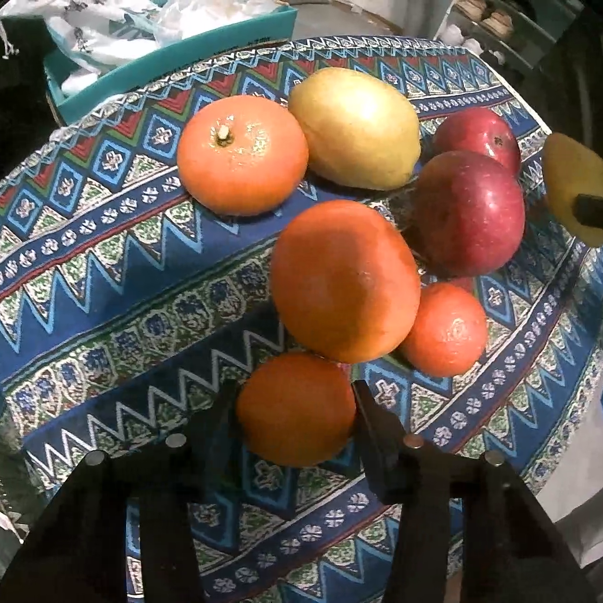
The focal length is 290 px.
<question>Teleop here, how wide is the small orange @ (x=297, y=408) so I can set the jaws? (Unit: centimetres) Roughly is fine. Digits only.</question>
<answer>4</answer>
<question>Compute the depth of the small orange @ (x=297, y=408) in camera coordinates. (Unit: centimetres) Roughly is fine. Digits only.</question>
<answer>9</answer>
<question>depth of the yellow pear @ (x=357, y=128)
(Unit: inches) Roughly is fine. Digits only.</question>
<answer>4</answer>
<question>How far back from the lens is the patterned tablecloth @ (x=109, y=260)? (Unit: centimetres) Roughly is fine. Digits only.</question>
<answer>13</answer>
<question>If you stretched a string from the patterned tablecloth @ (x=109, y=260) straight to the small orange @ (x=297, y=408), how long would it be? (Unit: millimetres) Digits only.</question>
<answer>123</answer>
